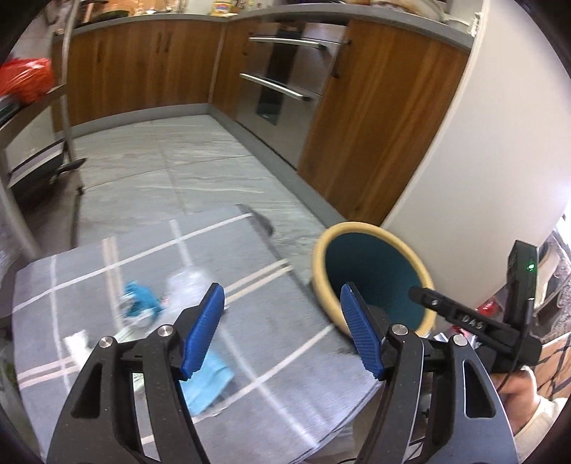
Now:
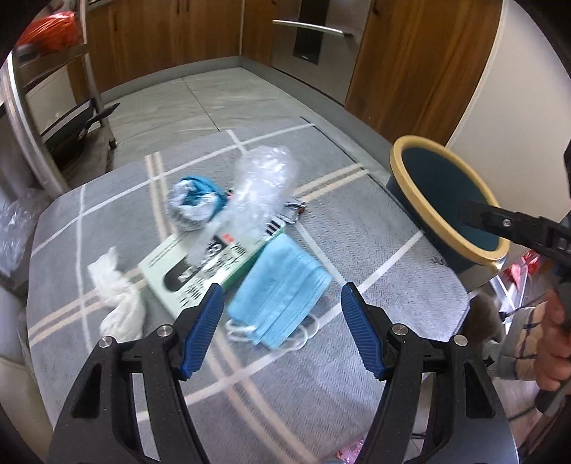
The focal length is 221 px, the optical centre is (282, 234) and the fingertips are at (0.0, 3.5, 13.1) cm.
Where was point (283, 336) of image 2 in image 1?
[201, 408]
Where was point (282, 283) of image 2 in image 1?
[199, 375]
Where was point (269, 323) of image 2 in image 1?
[193, 399]
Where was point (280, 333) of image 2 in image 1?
[200, 406]
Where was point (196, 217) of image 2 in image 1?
[140, 325]
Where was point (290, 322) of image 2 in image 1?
[207, 399]
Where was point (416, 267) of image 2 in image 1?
[320, 357]
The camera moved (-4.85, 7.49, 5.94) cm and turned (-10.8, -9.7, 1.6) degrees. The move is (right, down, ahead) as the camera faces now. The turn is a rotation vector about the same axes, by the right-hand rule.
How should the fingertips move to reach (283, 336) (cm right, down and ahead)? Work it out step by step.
Match in image 1: (201, 408)
Lens distortion: too large to triangulate
Depth ≈ 14.8 cm
Right of the camera ≈ 0.0 cm
Down from the camera ≈ 7.4 cm
From the fingertips = (right, down, depth) − fingertips = (0.0, 7.4, 14.8) − (0.0, 3.5, 13.1) = (0.0, 3.9, 1.7) cm
Between the fingers? no
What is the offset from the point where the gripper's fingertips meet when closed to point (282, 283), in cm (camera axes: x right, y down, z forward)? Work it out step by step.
Match in image 1: (199, 375)
Lens distortion: too large to triangulate
Depth ≈ 15.8 cm
Right of the camera = (x − centre x) × depth / focal length = (282 − 282) × 15.8 / 221 = 0.0 cm
Down from the camera = (y − centre y) × depth / focal length = (283 − 234) × 15.8 / 221 = 3.5 cm
From the fingertips = (right, down, depth) − fingertips = (0.0, 3.5, 15.8) − (0.0, 3.5, 13.1) = (0.0, 0.0, 2.7) cm
Between the fingers? no
